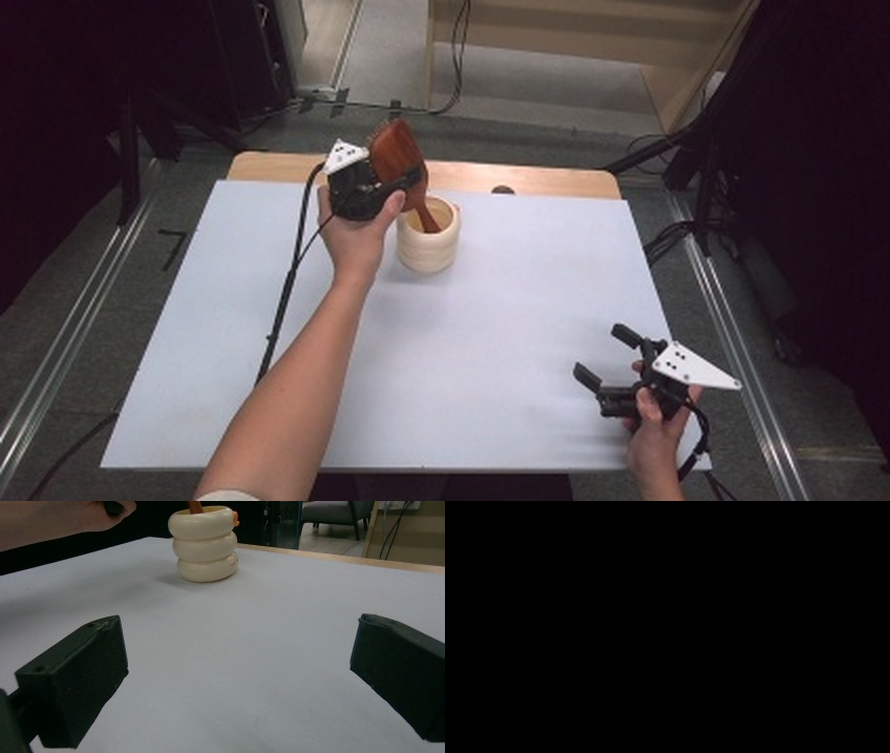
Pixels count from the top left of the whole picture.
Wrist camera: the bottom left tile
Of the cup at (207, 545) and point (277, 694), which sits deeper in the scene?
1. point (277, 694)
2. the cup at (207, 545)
2.

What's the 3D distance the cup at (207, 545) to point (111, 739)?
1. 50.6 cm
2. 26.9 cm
2.

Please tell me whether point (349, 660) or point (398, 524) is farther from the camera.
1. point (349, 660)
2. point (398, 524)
2.

